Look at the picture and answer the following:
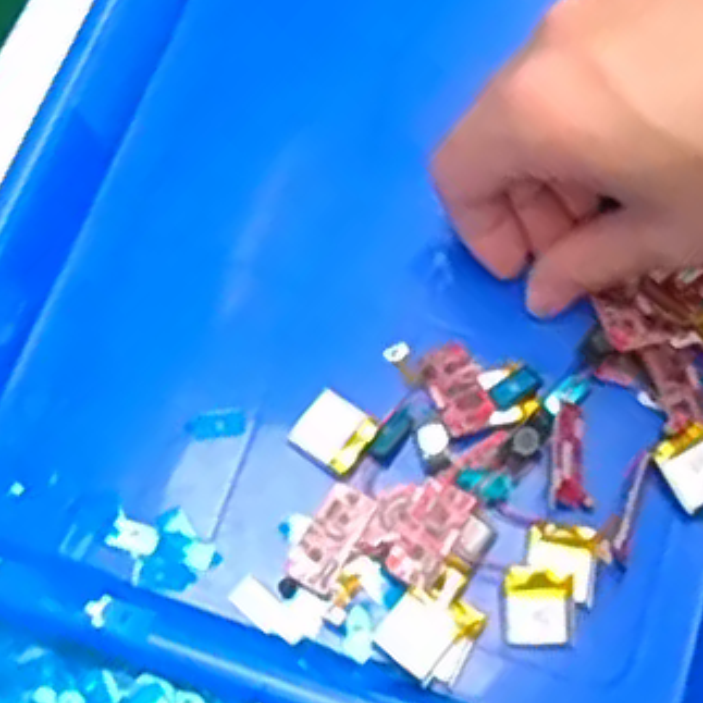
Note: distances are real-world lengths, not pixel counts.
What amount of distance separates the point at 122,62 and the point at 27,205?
5.7 cm

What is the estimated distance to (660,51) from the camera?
0.31 m

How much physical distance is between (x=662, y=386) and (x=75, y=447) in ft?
0.57

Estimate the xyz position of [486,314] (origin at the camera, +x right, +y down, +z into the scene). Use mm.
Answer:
(42, -11, 389)

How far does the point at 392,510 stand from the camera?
1.182ft

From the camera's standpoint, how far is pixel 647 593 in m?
0.35

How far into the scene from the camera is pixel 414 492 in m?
0.36

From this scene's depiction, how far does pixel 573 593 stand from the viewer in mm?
347

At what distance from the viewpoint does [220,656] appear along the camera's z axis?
336mm

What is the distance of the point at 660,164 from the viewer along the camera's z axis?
0.31 metres

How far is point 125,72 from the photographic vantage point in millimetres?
400

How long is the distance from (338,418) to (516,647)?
0.08 meters

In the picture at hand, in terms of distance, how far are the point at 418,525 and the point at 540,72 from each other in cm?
12.7

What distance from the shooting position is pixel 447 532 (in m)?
0.35

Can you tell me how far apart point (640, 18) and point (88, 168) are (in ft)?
0.57

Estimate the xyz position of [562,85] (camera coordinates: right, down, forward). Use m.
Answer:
(0.053, -0.066, 0.315)

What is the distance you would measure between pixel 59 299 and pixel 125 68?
3.01 inches

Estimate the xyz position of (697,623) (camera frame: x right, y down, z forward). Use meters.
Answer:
(0.096, 0.075, 0.353)
